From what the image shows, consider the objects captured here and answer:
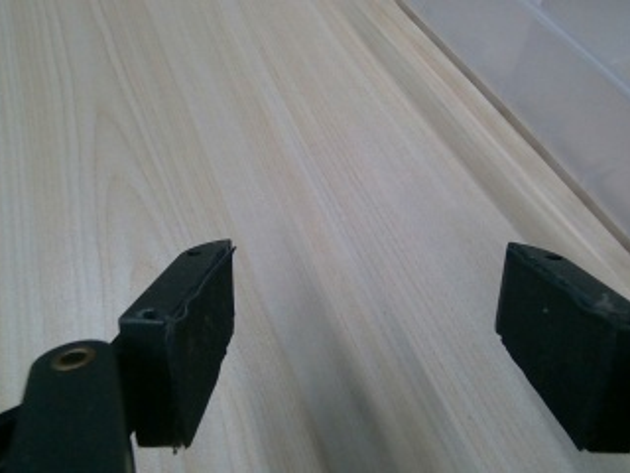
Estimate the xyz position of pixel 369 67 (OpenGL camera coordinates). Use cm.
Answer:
(2.6, 8.0, -20.3)

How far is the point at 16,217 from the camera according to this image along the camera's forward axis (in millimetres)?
173

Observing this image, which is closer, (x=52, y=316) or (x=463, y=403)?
(x=463, y=403)

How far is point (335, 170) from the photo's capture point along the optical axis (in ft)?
0.57

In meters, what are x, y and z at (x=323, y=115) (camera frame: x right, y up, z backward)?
(0.004, 0.054, -0.189)

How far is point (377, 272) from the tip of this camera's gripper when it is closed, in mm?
41

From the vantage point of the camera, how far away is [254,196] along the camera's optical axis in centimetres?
17.1

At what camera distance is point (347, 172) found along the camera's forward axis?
17.4cm

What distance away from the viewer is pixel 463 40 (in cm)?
18.2

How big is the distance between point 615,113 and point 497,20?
0.187 feet

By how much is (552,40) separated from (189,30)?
0.17m

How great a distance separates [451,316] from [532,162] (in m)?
0.08

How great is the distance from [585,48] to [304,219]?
4.18 inches

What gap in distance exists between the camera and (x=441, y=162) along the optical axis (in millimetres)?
173

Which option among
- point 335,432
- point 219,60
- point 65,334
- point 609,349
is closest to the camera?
point 609,349

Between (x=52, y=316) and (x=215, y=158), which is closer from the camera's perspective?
(x=52, y=316)

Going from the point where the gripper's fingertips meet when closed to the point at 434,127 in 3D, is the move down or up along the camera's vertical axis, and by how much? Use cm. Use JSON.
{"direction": "up", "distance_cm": 5.3}

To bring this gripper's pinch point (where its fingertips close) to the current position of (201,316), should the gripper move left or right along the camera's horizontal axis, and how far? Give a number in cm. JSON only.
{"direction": "left", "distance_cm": 3.2}

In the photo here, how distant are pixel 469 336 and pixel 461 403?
21mm

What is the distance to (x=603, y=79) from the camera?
123mm

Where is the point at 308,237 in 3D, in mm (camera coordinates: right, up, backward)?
(-2, 0, -160)

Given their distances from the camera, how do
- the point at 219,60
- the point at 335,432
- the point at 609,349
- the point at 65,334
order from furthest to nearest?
the point at 219,60, the point at 65,334, the point at 335,432, the point at 609,349

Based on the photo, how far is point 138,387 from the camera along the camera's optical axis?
0.07 metres

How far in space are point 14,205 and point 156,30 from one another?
116mm

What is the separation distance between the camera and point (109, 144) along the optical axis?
0.19 metres

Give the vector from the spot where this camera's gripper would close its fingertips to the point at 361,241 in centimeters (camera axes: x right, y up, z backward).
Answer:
(0.6, 0.5, -4.6)

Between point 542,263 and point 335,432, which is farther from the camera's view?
point 335,432
